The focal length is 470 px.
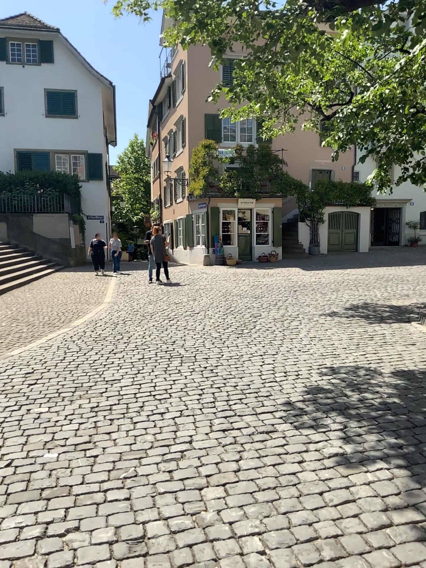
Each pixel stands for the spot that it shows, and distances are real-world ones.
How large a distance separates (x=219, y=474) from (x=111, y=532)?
799mm

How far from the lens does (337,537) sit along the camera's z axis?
243cm

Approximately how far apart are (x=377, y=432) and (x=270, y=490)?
1172 mm

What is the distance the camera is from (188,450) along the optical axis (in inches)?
134

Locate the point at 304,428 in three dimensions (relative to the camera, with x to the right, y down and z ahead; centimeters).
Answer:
(71, 115, 371)

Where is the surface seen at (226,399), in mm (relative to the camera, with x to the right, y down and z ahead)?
(113, 1065, 4297)

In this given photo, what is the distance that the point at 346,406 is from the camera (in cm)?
406

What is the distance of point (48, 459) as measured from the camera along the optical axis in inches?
130

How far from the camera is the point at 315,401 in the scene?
13.7 feet

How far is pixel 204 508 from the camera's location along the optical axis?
2.69 meters

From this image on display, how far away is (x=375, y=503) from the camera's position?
271cm

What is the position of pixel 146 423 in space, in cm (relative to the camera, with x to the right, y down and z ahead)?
(-55, 116, 388)

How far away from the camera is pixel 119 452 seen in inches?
134

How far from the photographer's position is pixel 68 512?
8.81 feet
